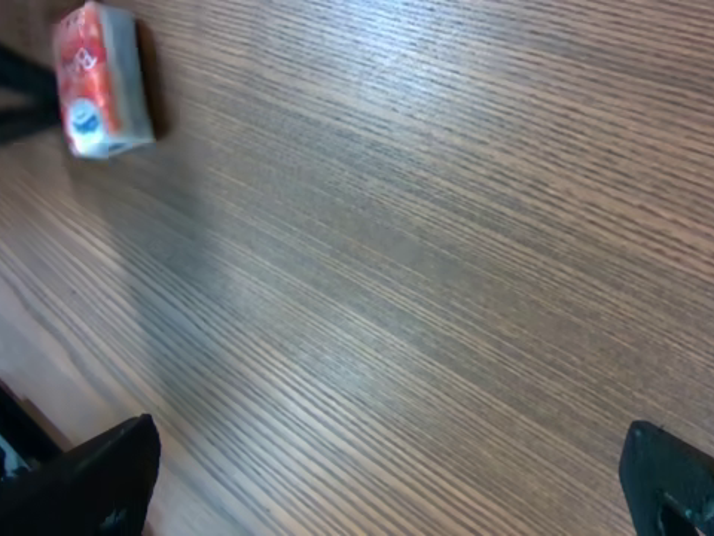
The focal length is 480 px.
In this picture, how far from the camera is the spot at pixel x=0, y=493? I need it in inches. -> It's 2.6 in away.
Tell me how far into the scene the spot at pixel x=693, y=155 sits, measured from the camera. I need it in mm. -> I'd estimate 149 mm.
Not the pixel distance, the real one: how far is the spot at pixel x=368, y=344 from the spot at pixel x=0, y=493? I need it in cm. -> Straight line: 17.6 cm.
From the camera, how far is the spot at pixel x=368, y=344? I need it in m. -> 0.234 m, roughly.
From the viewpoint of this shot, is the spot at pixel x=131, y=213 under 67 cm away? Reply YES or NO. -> YES.
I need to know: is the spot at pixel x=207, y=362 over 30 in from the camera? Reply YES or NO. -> NO.
